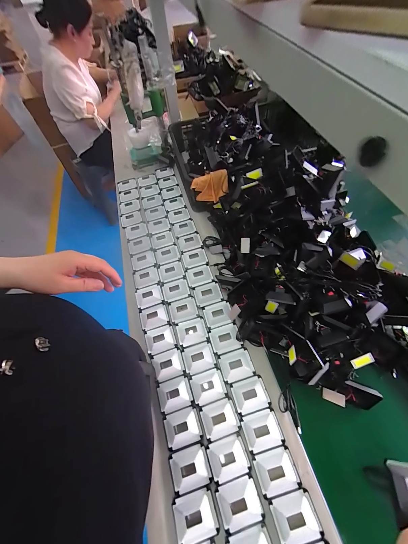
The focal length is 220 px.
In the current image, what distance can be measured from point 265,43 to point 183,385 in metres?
0.62

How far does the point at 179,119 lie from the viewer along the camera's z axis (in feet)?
3.17

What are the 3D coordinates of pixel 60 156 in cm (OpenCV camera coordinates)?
(-109.2, -88.1, 164.7)

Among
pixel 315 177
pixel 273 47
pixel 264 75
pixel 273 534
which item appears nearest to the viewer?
pixel 273 47

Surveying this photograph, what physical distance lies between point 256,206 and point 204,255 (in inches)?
8.88

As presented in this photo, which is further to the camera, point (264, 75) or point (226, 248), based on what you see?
point (226, 248)

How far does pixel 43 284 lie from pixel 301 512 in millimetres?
589

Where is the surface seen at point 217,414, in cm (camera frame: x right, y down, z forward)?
(3.1, 31.9, 48.2)

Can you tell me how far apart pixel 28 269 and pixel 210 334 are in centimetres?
42.6

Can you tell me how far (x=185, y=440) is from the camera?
47.3cm

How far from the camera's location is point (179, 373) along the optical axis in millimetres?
542

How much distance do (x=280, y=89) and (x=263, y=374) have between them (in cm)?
56.6

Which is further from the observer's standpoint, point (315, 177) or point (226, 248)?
point (226, 248)

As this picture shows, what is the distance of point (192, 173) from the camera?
0.86m

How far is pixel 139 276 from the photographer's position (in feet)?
2.27

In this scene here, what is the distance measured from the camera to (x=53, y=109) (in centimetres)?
123.7

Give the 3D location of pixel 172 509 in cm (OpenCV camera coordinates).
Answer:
(-6.2, 47.0, 42.7)

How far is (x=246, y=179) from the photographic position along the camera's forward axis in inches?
23.82

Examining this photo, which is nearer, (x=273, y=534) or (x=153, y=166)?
(x=273, y=534)

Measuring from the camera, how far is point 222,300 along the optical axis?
2.064 feet

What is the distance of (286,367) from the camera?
0.53 metres

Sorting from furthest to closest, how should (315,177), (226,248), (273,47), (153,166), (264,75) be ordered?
(153,166) > (226,248) > (315,177) > (264,75) > (273,47)

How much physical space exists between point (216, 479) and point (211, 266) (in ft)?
1.68
